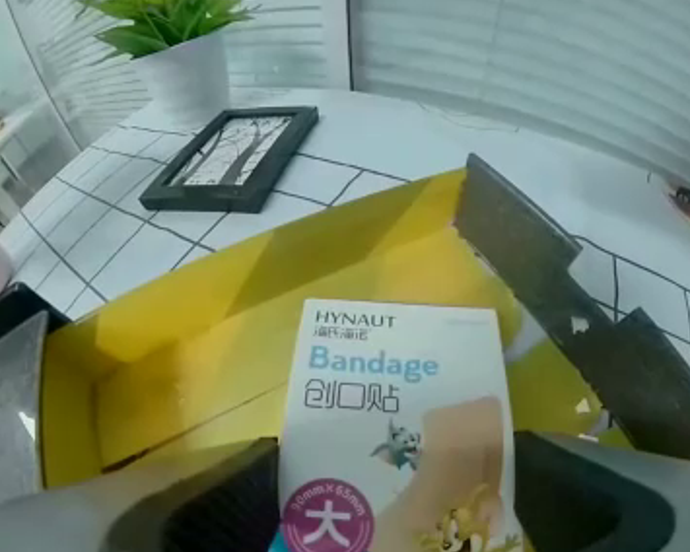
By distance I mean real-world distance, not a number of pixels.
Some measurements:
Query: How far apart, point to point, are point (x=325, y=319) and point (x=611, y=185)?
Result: 29.5 centimetres.
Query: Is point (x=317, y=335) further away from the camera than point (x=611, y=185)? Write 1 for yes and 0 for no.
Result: 0
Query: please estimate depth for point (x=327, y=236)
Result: 14.9 centimetres.
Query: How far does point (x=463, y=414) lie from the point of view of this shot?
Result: 9.7 centimetres.
